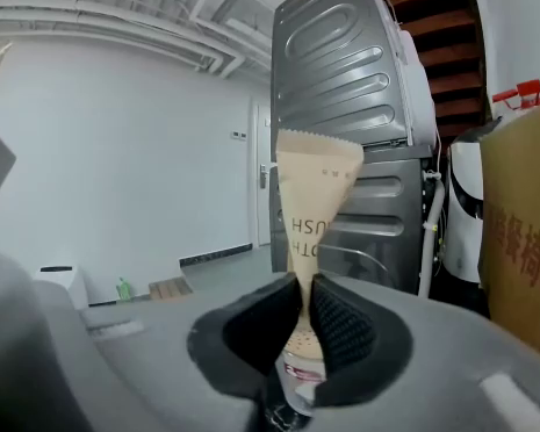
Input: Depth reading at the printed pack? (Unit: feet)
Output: 0.3 feet
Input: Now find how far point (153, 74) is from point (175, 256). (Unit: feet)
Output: 6.4 feet
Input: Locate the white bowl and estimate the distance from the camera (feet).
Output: This image doesn't seem to have a white bowl in it.
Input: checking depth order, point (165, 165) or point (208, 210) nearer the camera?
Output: point (165, 165)
